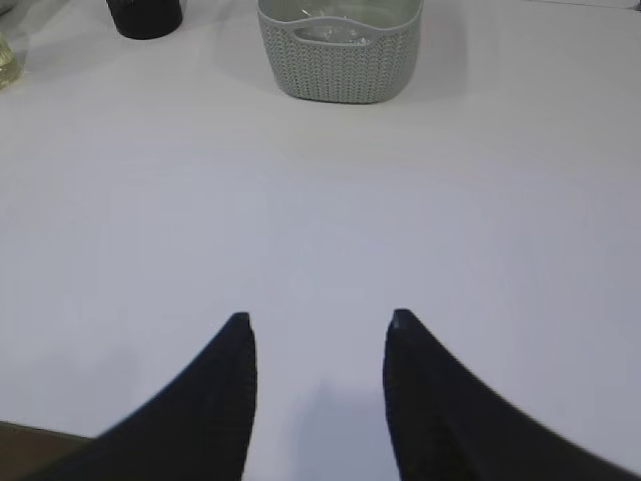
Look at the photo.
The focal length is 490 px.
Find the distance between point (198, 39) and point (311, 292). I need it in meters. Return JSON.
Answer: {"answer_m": 0.357}
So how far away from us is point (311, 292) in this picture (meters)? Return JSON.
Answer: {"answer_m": 0.369}
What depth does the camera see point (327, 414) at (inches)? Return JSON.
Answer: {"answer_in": 12.4}
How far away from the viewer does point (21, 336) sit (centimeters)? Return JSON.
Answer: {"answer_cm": 35.0}
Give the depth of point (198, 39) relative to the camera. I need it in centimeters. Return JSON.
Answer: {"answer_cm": 57.0}
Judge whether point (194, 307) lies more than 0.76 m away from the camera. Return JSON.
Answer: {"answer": false}
